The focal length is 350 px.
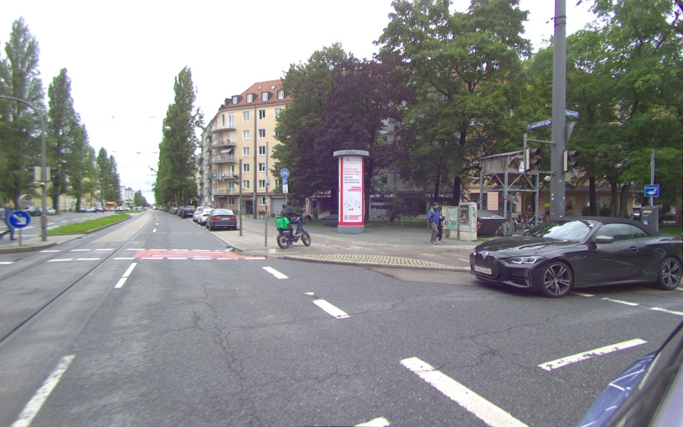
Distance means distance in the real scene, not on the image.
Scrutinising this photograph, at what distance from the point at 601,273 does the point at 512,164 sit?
41.7ft

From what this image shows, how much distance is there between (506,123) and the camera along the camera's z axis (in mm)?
19833

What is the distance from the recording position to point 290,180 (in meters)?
25.2

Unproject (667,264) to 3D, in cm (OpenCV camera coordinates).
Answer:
(648, 103, 692)

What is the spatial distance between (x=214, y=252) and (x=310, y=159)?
15.7 meters

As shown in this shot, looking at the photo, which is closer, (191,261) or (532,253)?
(532,253)

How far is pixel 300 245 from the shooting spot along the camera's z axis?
1385 centimetres

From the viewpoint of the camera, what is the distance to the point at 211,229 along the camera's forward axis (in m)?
22.8

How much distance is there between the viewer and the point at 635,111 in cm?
2281

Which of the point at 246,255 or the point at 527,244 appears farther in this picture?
the point at 246,255

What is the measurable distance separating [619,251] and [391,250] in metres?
6.66

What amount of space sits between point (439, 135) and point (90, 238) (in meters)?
18.6

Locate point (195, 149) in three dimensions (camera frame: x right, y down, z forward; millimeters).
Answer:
(-26991, -11027, 67233)

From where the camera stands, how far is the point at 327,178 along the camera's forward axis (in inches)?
985

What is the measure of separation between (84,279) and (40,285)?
0.69m

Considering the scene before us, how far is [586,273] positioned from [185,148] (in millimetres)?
67980

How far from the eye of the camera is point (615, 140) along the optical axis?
2272cm

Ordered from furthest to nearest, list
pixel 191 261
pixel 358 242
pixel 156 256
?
pixel 358 242 → pixel 156 256 → pixel 191 261

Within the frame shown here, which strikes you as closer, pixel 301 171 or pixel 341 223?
pixel 341 223

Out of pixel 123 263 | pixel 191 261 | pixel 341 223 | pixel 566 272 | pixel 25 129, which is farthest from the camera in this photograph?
pixel 25 129

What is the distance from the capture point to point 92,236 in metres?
16.4

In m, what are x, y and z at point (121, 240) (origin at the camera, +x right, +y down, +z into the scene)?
(-9.00, 1.25, 14.72)

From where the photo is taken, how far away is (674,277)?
275 inches
